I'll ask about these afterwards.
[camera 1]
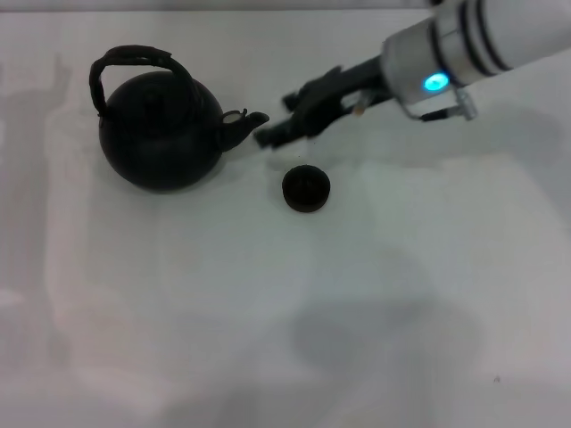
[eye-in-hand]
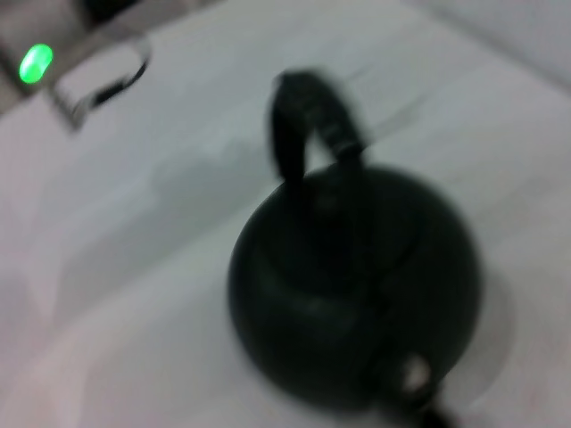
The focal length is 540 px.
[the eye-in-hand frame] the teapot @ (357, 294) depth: 233 millimetres
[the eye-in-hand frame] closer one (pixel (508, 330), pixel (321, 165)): pixel (508, 330)
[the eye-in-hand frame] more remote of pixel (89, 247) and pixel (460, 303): pixel (89, 247)
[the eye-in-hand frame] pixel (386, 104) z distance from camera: 432 millimetres
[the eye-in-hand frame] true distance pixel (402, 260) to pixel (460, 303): 34 millimetres
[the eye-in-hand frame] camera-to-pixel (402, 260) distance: 238 millimetres
